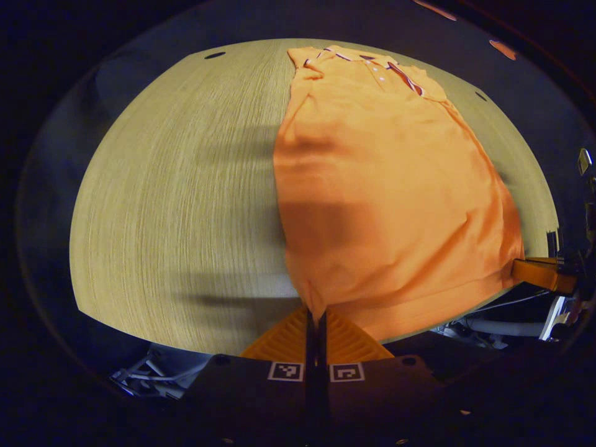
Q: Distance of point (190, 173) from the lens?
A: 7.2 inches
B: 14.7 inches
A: A
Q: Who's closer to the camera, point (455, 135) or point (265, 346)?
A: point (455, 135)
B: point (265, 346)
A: B
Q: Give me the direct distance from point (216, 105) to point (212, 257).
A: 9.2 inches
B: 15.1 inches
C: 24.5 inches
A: A
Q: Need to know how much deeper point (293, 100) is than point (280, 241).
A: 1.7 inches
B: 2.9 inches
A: A
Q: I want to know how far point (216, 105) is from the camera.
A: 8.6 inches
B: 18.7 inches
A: A
